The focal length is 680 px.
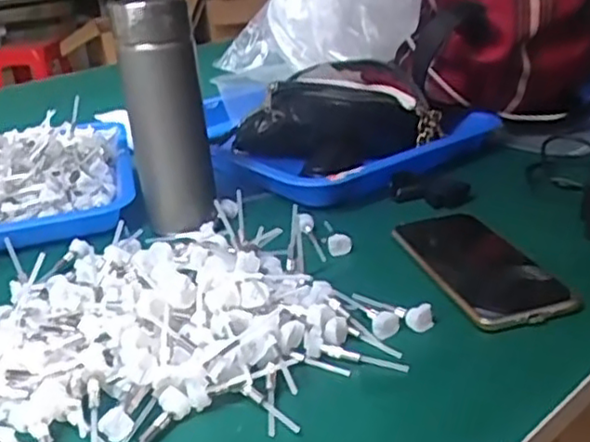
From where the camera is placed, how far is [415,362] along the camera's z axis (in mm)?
429

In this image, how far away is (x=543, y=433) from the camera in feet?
1.21

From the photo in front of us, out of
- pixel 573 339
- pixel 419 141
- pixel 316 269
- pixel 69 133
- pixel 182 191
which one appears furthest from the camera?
pixel 69 133

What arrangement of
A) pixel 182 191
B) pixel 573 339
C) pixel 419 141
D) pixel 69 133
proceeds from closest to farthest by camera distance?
pixel 573 339 < pixel 182 191 < pixel 419 141 < pixel 69 133

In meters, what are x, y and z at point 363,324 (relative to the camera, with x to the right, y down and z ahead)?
(0.047, 0.070, 0.463)

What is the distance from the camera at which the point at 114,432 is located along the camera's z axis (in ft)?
1.26

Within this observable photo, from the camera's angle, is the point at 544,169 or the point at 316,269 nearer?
the point at 316,269

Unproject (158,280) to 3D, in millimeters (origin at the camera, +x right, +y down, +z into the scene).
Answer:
(-93, 41, 468)

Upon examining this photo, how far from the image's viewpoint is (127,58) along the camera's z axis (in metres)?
0.57

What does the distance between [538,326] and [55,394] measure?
12.10 inches

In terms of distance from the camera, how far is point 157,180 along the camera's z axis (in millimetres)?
619

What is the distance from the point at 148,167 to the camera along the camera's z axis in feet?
2.02

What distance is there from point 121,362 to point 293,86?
37.2 centimetres

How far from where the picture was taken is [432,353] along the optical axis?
0.44 metres

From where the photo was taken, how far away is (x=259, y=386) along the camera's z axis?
1.352 ft

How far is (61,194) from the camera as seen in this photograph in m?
0.67

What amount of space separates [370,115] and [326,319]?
0.31m

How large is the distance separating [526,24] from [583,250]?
20.8 cm

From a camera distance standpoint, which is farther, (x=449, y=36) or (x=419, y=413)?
(x=449, y=36)

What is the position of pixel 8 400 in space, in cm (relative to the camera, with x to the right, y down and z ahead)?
(-16.6, 10.4, 39.9)

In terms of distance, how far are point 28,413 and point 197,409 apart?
9.6 centimetres

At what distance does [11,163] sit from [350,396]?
1.507 ft

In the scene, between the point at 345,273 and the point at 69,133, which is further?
the point at 69,133
